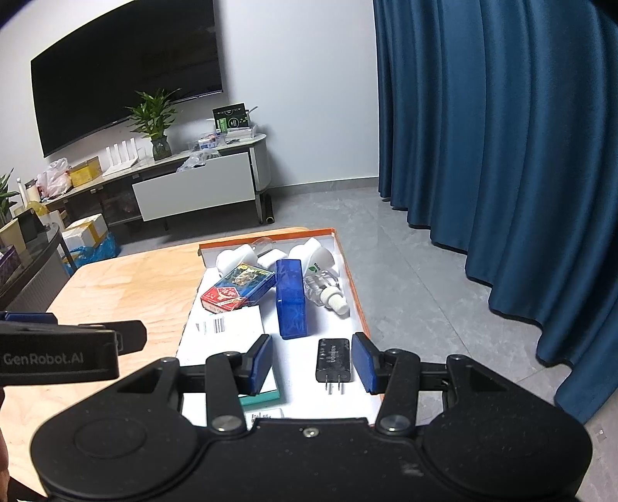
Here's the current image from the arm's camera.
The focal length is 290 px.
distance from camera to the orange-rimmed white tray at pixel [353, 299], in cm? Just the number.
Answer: 36.5
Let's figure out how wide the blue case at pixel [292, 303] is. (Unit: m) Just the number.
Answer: 0.035
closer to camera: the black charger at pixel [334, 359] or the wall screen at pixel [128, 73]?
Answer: black charger
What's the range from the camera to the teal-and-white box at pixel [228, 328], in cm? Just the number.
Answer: 30.7
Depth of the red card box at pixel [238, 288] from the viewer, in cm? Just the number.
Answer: 37.1
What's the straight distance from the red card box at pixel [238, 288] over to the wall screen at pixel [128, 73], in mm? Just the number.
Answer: 1775
